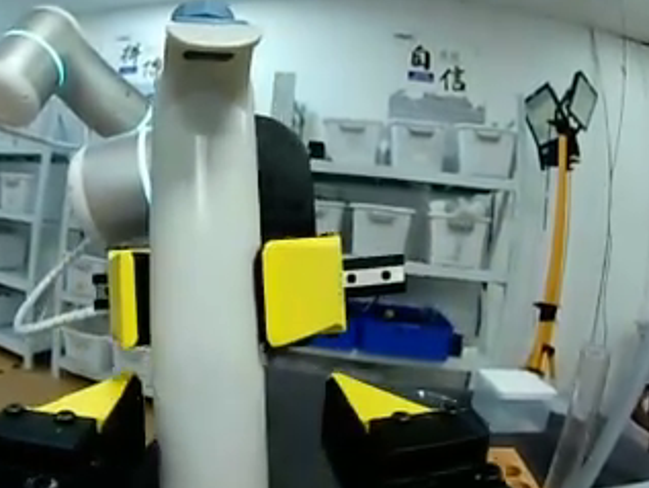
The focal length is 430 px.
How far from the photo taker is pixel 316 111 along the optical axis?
2536mm

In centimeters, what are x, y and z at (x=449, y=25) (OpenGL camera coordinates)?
(86.3, 136.3, -245.9)

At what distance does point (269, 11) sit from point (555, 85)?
195.8 cm

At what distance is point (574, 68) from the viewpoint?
236.8 cm

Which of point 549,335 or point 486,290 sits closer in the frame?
point 549,335

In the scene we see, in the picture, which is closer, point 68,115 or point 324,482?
point 324,482

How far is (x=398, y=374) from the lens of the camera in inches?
88.78

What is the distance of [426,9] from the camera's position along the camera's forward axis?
247.3 centimetres

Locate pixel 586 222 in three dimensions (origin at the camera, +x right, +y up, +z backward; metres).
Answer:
(1.631, 0.106, -2.307)

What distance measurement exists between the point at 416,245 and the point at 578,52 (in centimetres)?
182.4

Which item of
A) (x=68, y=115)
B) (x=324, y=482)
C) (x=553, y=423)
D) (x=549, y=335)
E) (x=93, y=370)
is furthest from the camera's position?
(x=68, y=115)

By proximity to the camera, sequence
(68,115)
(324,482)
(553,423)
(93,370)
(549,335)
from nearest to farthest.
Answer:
1. (324,482)
2. (553,423)
3. (549,335)
4. (93,370)
5. (68,115)

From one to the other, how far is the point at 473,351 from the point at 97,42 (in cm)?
327.9

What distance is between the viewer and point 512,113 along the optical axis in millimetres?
2414

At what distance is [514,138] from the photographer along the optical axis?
1.903 metres

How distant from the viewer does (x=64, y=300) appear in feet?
6.974

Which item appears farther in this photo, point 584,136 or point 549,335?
point 584,136

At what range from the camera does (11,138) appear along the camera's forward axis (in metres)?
2.216

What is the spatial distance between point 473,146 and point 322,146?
2.607 feet

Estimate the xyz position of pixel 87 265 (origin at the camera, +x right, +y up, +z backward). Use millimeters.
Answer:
(-1275, -129, -2090)

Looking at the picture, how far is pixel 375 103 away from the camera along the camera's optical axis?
249.9cm

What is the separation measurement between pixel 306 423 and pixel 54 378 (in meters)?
2.245

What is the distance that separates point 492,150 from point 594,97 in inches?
23.82
